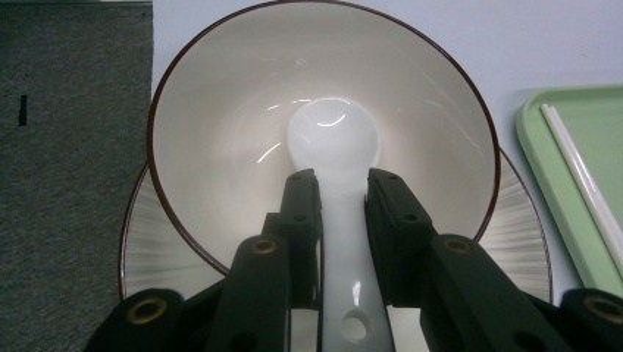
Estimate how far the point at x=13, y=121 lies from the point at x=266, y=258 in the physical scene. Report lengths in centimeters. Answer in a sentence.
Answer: The segment joining the point at x=266, y=258 and the point at x=13, y=121 has a length of 114.0 cm.
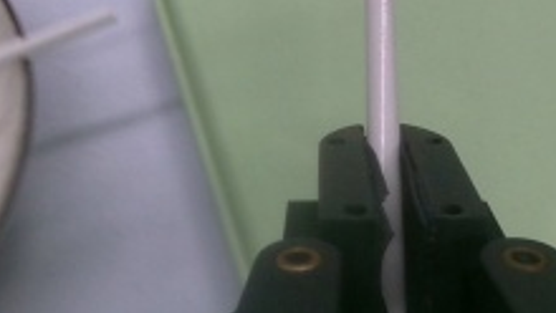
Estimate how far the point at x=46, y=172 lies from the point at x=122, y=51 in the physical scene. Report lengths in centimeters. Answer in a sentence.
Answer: The segment joining the point at x=122, y=51 and the point at x=46, y=172 has a length of 4.8 cm.
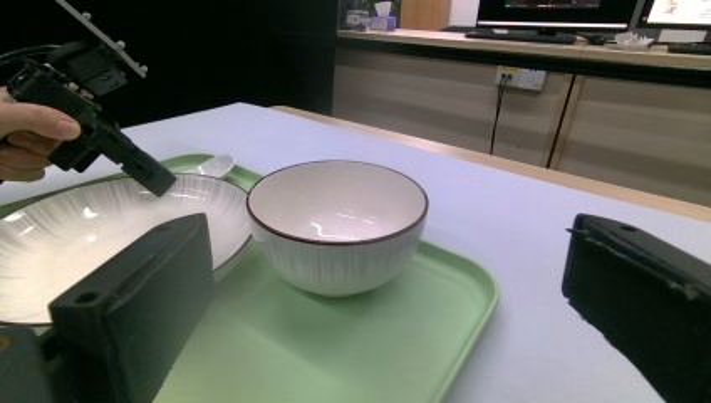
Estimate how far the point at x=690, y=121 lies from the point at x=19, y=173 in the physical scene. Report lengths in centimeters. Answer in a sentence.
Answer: The segment joining the point at x=19, y=173 and the point at x=690, y=121 has a length of 158.4 cm.
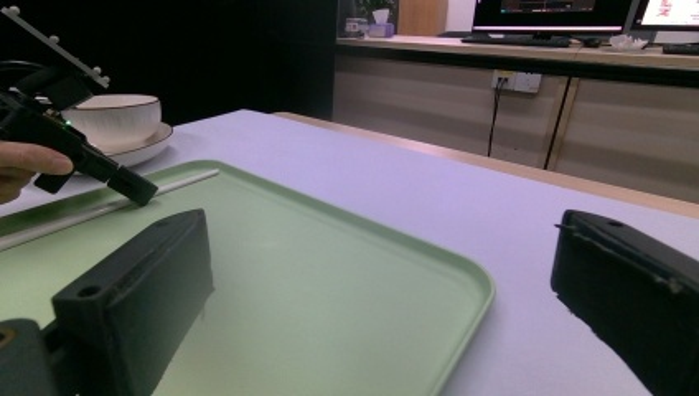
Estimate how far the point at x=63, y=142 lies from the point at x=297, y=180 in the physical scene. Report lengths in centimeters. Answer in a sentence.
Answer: The segment joining the point at x=297, y=180 and the point at x=63, y=142 has a length of 22.4 cm.
